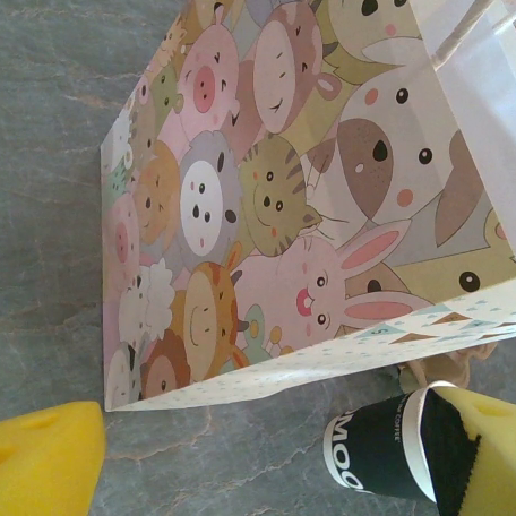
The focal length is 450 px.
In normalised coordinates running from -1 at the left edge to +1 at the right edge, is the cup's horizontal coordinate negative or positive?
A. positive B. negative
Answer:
A
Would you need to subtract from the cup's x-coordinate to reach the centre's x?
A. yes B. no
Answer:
A
